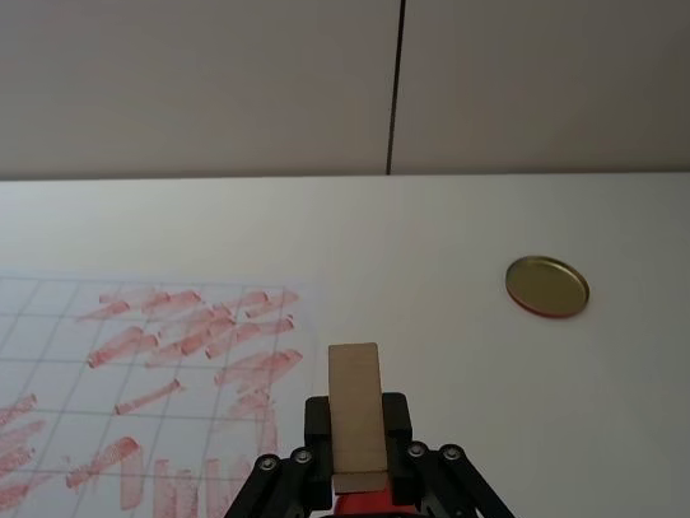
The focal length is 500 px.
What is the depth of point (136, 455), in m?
0.302
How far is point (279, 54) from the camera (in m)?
0.430
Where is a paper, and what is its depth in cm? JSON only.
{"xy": [110, 409], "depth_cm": 32.2}
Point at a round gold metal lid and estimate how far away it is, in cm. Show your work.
Position in the image: (545, 287)
Opposite edges: (508, 267), (584, 306)
Apparent span = sqrt((584 - 508)**2 + (306 - 267)**2) = 85 px
Real span ~ 6.5 cm
Depth = focal length * real span / apparent span = 500 * 6.5 / 85 = 38.2 cm
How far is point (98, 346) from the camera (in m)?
0.355
